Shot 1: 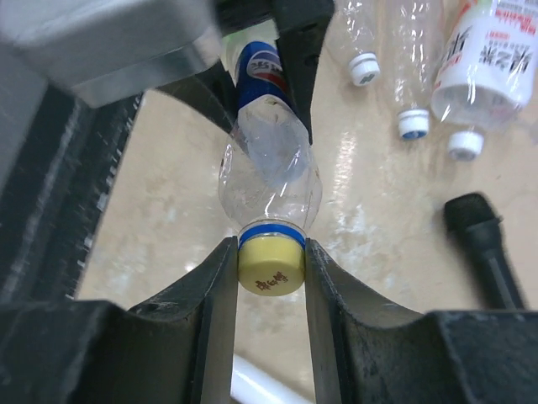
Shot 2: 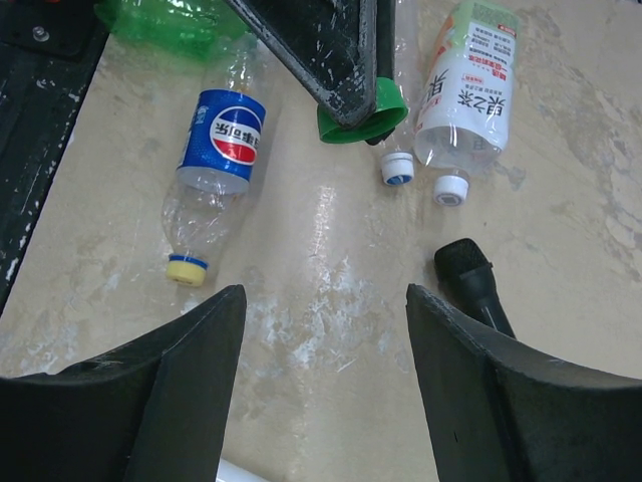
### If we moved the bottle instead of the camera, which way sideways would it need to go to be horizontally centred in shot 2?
left

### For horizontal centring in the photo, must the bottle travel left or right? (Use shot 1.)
left

